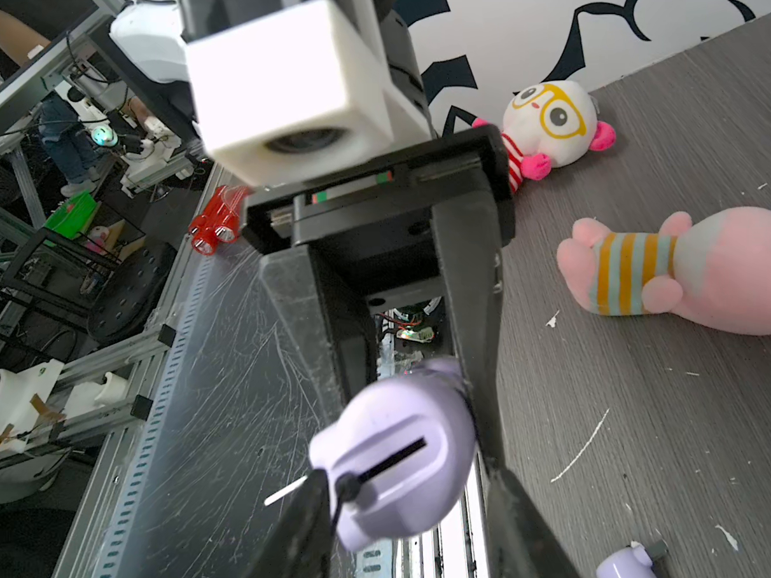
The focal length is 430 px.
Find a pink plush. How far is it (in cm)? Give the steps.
Location: (736, 271)
Opposite edges: (708, 326), (711, 216)
Span in pixels = √((711 - 708)² + (326 - 216)²) = 110 px
Actual span ≈ 8.4 cm
Depth = focal length · actual span / span in pixels = 430 · 8.4 / 110 = 32.8 cm
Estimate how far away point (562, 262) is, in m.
0.401
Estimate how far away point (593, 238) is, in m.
0.413
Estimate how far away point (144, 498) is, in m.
0.566
